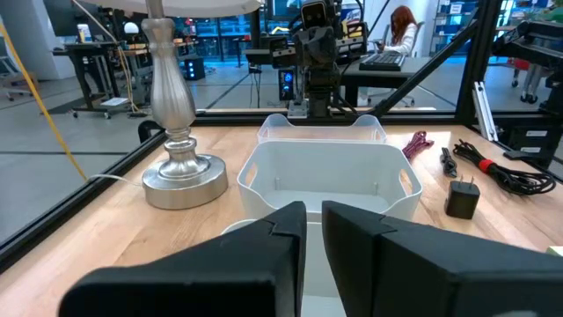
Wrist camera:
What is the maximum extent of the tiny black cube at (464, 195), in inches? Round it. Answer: It's about 2 in long.
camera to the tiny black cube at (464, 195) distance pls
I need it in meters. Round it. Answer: 0.36 m.
